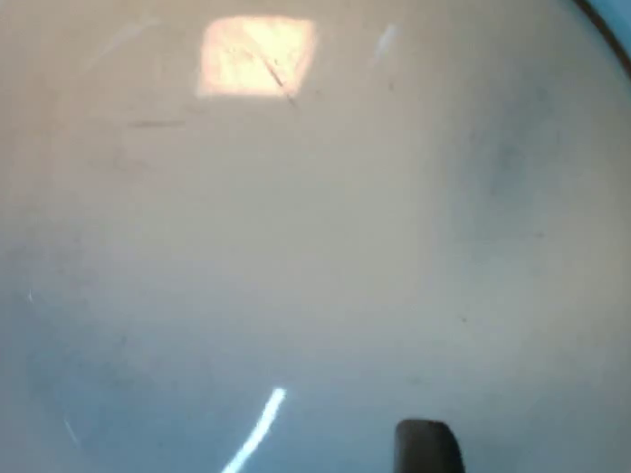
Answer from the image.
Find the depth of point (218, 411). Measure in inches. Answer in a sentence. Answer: As far as I can tell, point (218, 411) is 6.7 inches from the camera.
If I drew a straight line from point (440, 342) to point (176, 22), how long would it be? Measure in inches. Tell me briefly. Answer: From point (440, 342) to point (176, 22) it is 3.3 inches.
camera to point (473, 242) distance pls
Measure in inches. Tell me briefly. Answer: Along the camera's viewing axis, point (473, 242) is 6.3 inches out.
